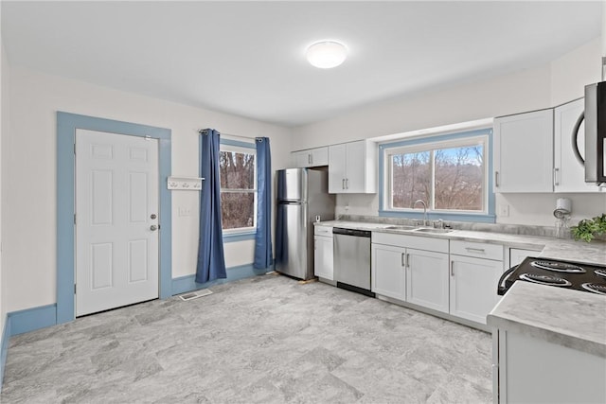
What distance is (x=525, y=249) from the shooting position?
2.56 metres

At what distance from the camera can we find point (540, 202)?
2.96m

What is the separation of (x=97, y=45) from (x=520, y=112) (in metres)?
3.82

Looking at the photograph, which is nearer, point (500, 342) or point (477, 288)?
point (500, 342)

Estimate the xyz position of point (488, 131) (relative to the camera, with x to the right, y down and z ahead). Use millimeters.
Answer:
(2084, -799, 3377)

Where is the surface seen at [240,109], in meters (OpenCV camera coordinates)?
(-0.86, -1.28, 4.14)

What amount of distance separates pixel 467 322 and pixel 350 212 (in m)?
2.25

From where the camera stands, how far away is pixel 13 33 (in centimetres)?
226

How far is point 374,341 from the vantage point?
264 centimetres

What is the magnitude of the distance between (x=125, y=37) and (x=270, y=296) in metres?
3.06

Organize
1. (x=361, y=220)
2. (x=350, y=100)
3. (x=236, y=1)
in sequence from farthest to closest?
(x=361, y=220)
(x=350, y=100)
(x=236, y=1)

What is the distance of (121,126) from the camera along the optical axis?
3.43 m

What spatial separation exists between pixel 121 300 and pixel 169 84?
8.21 ft

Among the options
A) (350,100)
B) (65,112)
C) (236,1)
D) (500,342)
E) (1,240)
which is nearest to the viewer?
(500,342)

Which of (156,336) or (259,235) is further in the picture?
(259,235)

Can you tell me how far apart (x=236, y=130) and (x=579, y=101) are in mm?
3872

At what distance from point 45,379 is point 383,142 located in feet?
14.0

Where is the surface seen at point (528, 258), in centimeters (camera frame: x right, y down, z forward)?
(153, 38, 203)

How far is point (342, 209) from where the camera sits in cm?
488

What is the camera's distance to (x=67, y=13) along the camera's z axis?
2.02m

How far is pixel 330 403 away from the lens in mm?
1871

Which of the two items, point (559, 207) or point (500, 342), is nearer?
point (500, 342)

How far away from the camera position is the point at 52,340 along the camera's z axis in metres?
2.70
